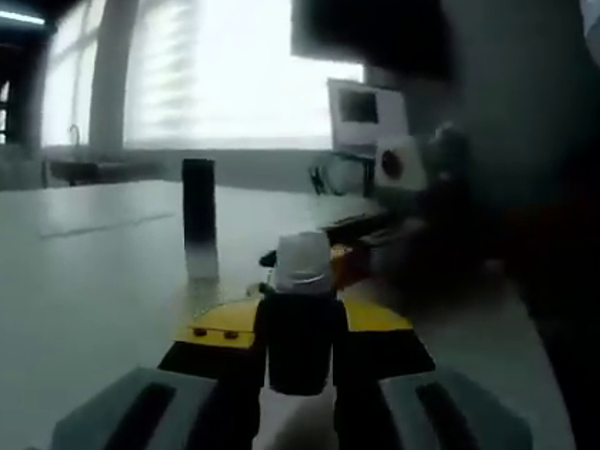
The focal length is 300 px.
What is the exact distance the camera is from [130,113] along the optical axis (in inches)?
75.29

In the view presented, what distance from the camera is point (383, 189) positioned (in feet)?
0.896

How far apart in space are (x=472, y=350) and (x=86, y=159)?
3.065 m

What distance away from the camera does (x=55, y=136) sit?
259.6 cm

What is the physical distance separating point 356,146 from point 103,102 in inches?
90.50

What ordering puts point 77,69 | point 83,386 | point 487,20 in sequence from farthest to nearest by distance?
point 77,69
point 487,20
point 83,386

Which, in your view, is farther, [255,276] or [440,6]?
[440,6]

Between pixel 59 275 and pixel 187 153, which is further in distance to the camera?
pixel 187 153

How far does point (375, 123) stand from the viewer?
1.023 metres

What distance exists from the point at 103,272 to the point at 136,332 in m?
0.142

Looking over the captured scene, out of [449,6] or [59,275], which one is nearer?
[59,275]

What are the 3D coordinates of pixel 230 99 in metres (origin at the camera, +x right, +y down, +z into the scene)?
(-0.382, -0.683, 1.530)

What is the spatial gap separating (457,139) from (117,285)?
0.364 meters

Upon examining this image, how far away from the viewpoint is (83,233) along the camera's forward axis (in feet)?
1.410

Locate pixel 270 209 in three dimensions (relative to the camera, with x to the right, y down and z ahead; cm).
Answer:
(-6.7, -3.6, 69.8)

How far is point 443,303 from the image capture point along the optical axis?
0.815 feet

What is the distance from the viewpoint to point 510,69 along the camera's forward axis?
0.878 m

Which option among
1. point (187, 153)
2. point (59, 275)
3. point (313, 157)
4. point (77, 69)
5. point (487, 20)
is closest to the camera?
point (59, 275)

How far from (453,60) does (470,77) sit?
0.100 metres

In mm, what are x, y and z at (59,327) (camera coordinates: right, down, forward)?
(-201, 100, 188)

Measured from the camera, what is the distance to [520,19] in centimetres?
78.2

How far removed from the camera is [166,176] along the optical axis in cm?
184.8

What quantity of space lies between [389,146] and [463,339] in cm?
17.1
